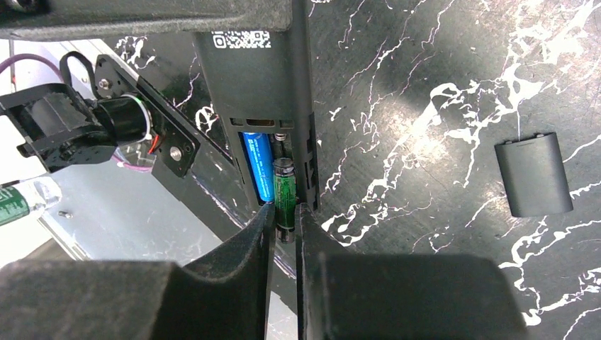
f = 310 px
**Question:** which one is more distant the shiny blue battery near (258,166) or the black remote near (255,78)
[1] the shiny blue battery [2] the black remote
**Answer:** [1] the shiny blue battery

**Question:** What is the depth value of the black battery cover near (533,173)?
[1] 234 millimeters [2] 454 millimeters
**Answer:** [1] 234 millimeters

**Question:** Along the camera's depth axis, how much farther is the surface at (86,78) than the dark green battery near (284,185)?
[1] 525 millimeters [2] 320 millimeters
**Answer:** [2] 320 millimeters

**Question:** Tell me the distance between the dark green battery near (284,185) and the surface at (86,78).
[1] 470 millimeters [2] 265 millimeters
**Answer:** [1] 470 millimeters

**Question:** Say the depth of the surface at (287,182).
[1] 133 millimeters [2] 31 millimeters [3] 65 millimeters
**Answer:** [1] 133 millimeters

